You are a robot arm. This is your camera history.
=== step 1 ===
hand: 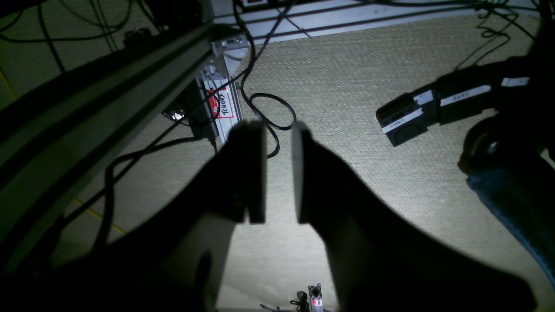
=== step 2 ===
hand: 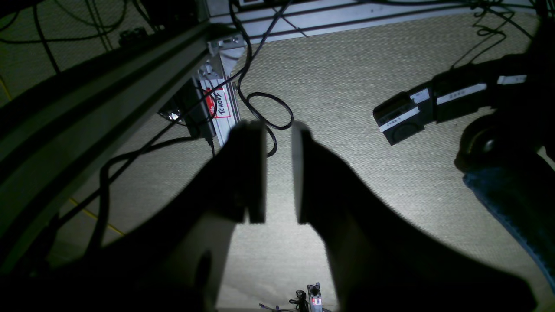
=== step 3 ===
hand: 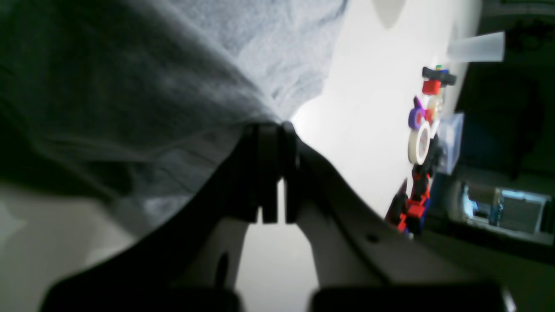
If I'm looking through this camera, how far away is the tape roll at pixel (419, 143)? 0.599m.
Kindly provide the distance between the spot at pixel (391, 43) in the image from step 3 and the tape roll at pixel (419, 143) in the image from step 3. 0.278m.
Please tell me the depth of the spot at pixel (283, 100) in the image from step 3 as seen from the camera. 0.261m.
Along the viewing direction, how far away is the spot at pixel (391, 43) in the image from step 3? 0.445m.
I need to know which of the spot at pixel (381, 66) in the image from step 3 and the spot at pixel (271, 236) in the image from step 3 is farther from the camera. The spot at pixel (381, 66) in the image from step 3.
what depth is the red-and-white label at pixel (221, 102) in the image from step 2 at 0.601m.
